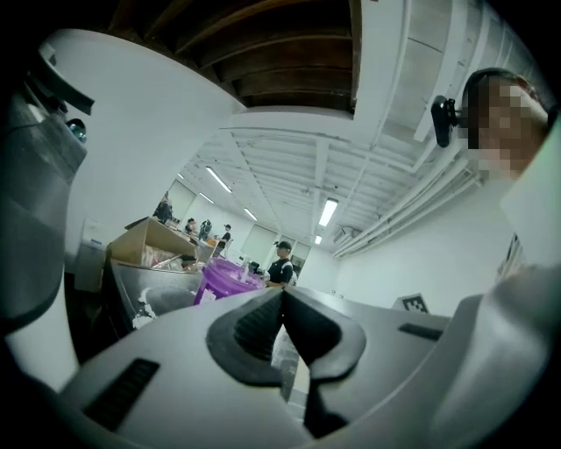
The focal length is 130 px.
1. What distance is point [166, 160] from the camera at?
Approximately 0.90 m
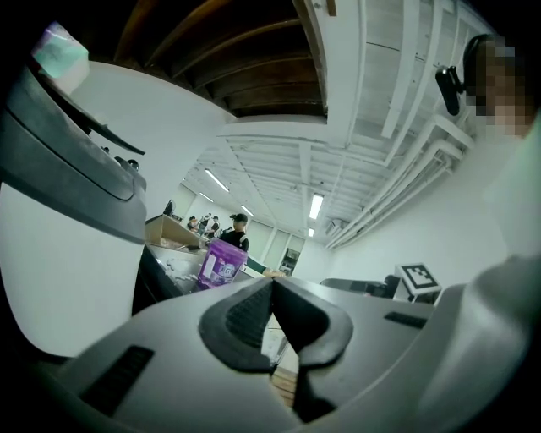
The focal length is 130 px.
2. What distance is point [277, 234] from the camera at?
Approximately 5.10 m
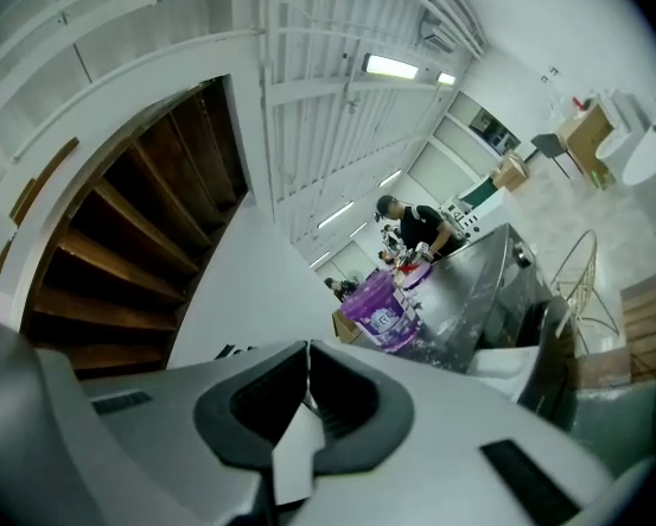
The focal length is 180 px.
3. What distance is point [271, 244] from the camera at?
Approximately 1.73 m
